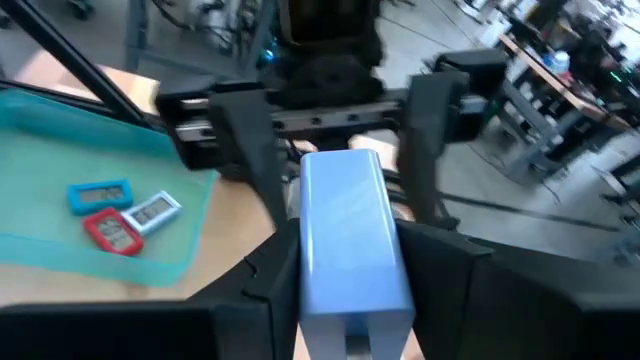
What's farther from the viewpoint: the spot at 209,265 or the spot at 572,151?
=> The spot at 572,151
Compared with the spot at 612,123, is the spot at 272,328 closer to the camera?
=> Yes
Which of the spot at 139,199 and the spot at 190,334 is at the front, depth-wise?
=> The spot at 190,334
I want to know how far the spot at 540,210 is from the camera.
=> 113.4 inches
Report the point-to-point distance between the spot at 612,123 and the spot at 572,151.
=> 14.2 inches
